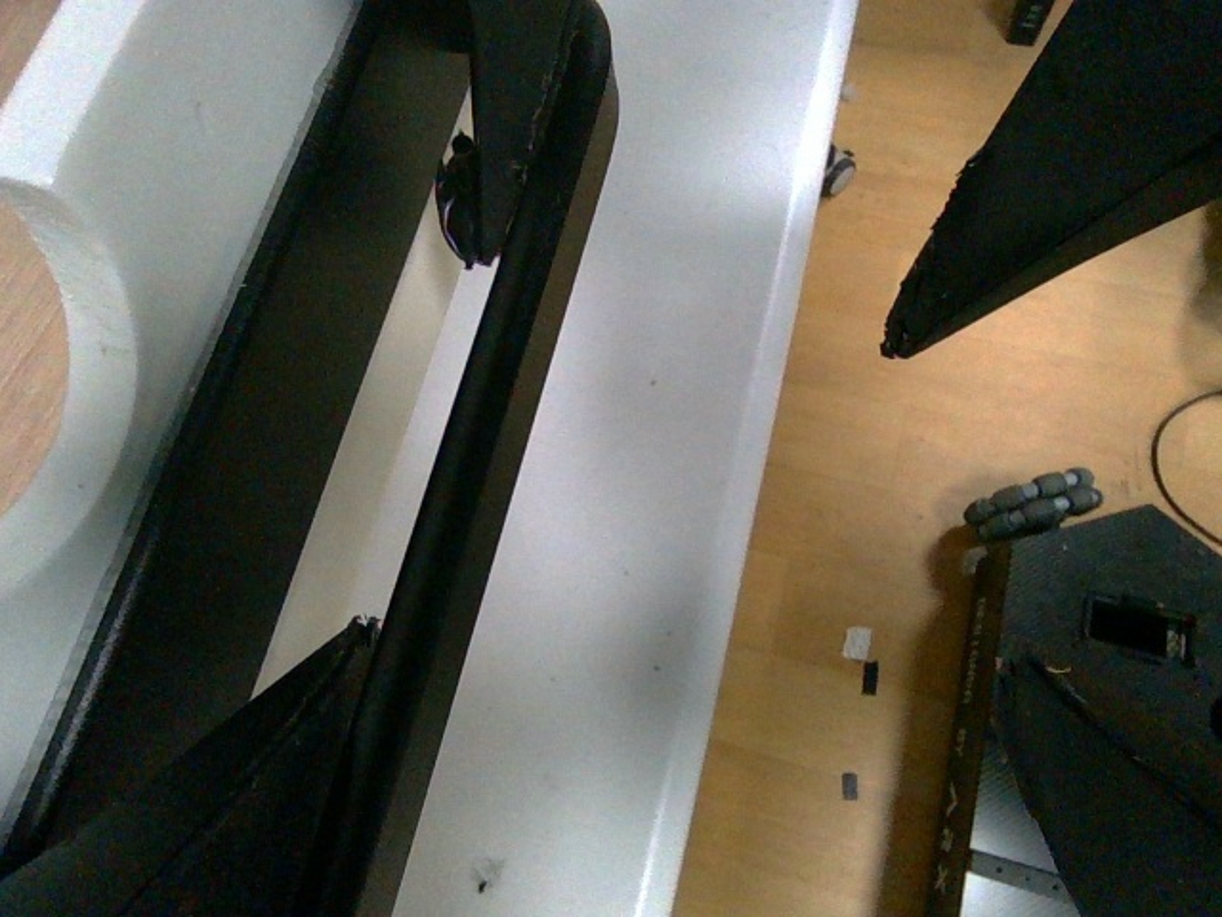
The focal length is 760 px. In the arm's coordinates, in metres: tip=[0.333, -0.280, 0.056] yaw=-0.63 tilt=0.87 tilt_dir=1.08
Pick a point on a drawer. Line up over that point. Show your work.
Drawer: at (77, 213)
Where the gripper would land: (706, 690)
Gap right in the image ≈ -0.054 m
Gap up in the image ≈ 0.034 m
Image right, in the arm's axes = (cos(yaw), sin(yaw)) = (cos(-0.63), sin(-0.63)) = (0.808, -0.589)
Image up, in the arm's axes = (-sin(yaw), cos(yaw)) = (0.589, 0.808)
Move = gap right * image right + gap up * image up = -0.054 * (0.808, -0.589) + 0.034 * (0.589, 0.808) = (-0.024, 0.059) m
Goal = tip + move = (0.333, -0.280) + (-0.024, 0.059) = (0.309, -0.221) m
Distance to move = sqrt((-0.024)^2 + 0.059^2) = 0.064 m
Lined up to begin with (within 0.02 m)? 0.064 >= 0.02, so no
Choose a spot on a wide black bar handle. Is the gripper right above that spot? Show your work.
Wide black bar handle: at (478, 518)
Where the gripper would land: (706, 690)
Gap right in the image ≈ -0.023 m
Gap up in the image ≈ 0.012 m
Image right, in the arm's axes = (cos(yaw), sin(yaw)) = (cos(-0.63), sin(-0.63)) = (0.808, -0.589)
Image up, in the arm's axes = (-sin(yaw), cos(yaw)) = (0.589, 0.808)
Move = gap right * image right + gap up * image up = -0.023 * (0.808, -0.589) + 0.012 * (0.589, 0.808) = (-0.012, 0.023) m
Goal = tip + move = (0.333, -0.280) + (-0.012, 0.023) = (0.321, -0.257) m
Distance to move = sqrt((-0.012)^2 + 0.023^2) = 0.026 m
Lined up (within 0.02 m)? 0.026 >= 0.02, so no
